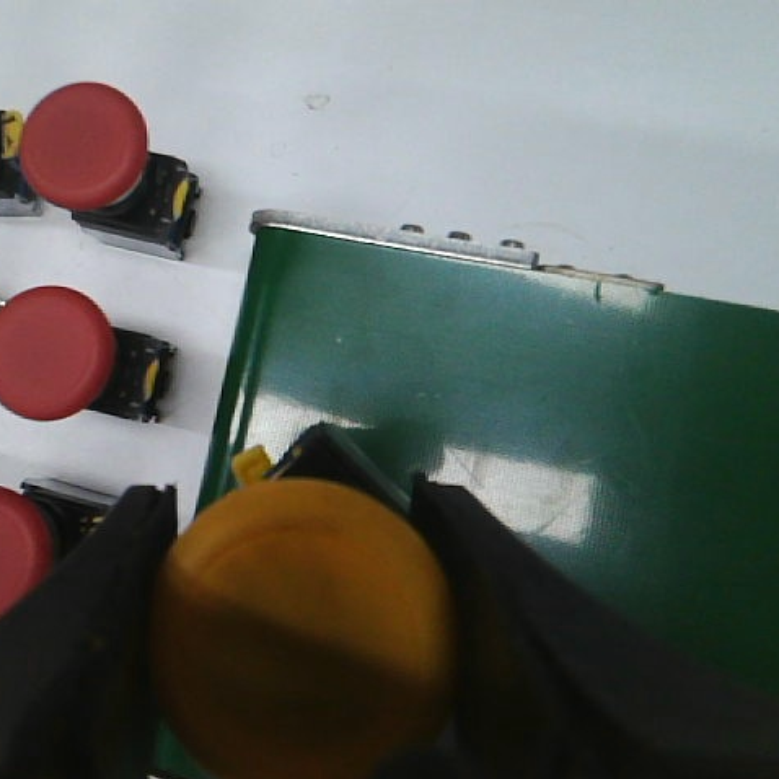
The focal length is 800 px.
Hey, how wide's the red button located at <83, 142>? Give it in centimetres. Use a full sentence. The true width of the red button located at <83, 142> is 3.6 centimetres.
